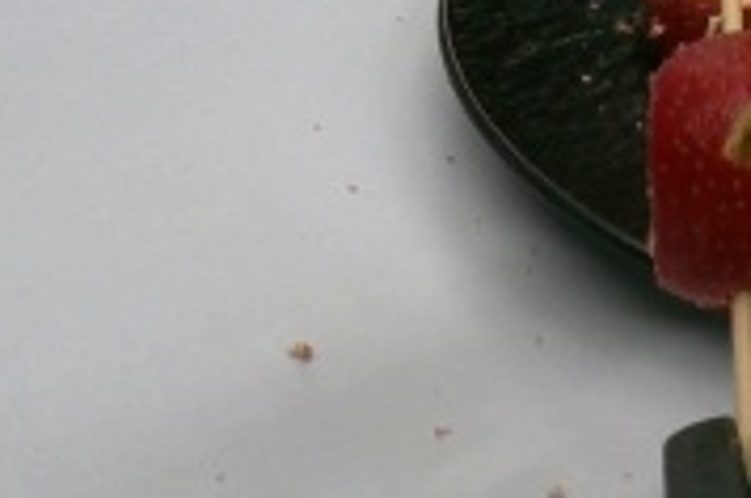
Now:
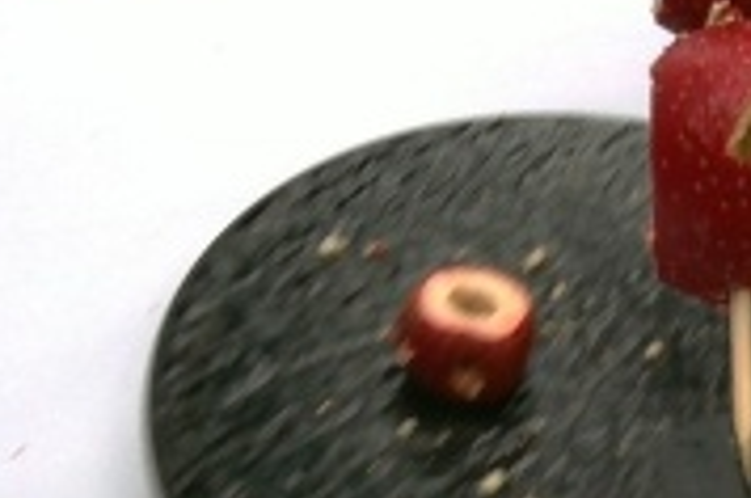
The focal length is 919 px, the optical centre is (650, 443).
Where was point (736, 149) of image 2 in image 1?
moved
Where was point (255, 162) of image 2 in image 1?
out of view
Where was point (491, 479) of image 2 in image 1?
hidden
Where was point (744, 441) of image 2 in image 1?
on the gripper
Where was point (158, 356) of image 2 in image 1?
[445, 19]
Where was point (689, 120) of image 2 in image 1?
moved
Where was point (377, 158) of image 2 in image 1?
out of view
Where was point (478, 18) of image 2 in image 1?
out of view
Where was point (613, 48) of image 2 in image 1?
out of view
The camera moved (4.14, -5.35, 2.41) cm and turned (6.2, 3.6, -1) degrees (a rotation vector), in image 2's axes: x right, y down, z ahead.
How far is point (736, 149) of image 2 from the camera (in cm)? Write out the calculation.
In image 1: it moved, so can't triangulate
Estimated depth: about 8.4 cm
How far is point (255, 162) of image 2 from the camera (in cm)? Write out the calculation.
In image 1: out of view, so can't triangulate
Estimated depth: about 27.0 cm
